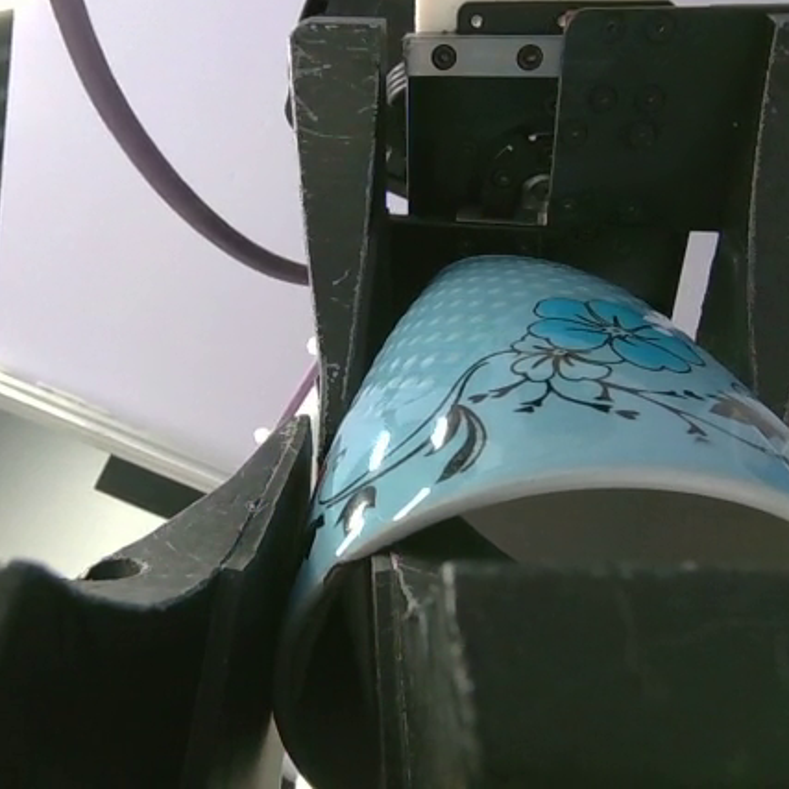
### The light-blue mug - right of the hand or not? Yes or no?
yes

